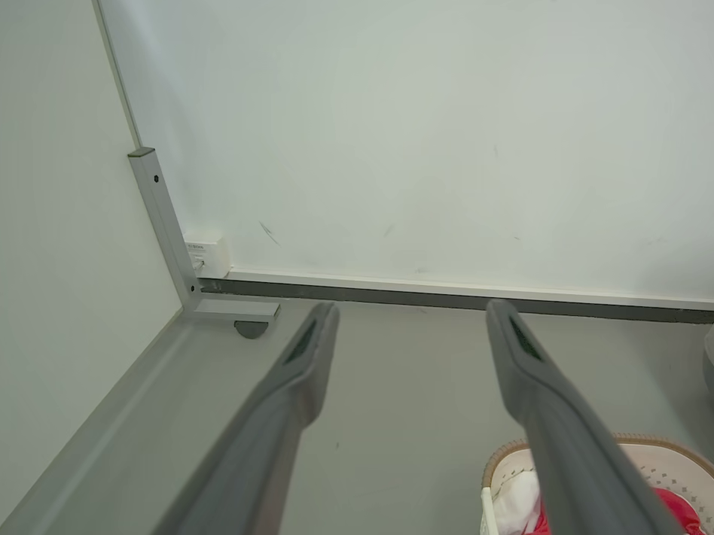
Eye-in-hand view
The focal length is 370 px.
In terms of depth, which comes first from the camera: pixel <402, 208> or pixel <84, 341>? Answer in a sentence.
Looking at pixel <402, 208> and pixel <84, 341>, the camera sits closer to pixel <84, 341>.

camera to pixel <495, 192> distance pls
Give it in metres. Answer in a sentence.
The depth of pixel <495, 192> is 0.714 m.

I need to know which is nearer the camera, pixel <562, 411> or pixel <369, 141>. Answer in a sentence.
Looking at pixel <562, 411> and pixel <369, 141>, the camera sits closer to pixel <562, 411>.

